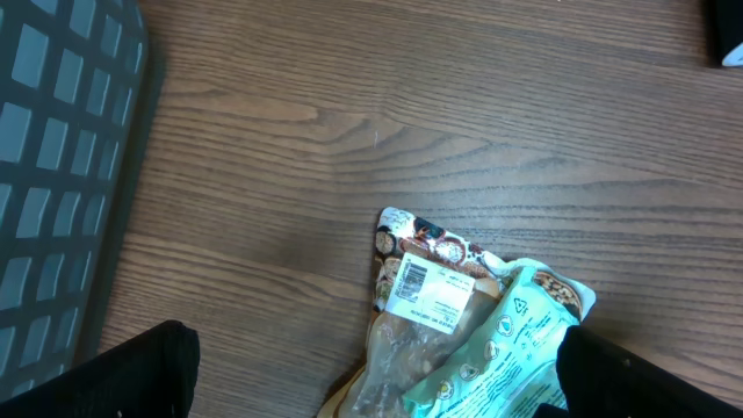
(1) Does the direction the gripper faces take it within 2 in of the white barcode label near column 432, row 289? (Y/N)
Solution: N
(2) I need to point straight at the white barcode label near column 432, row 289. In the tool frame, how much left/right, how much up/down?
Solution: right: 3.8 cm, down: 7.9 cm
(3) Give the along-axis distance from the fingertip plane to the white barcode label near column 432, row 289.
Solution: 12.3 cm
